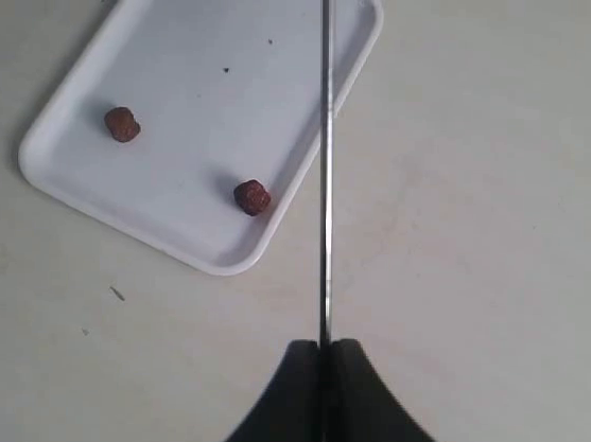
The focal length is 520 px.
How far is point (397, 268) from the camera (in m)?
0.383
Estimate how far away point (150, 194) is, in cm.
38.8
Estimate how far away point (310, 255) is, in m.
0.383
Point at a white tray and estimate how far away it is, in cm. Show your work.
Position in the image: (220, 129)
Edges: (87, 49), (311, 161)
Apparent size = √((311 - 87)² + (161 - 49)²) = 250 px
Actual size ≈ 19.4 cm
Depth = focal length · actual size / apparent size = 520 · 19.4 / 250 = 40.4 cm
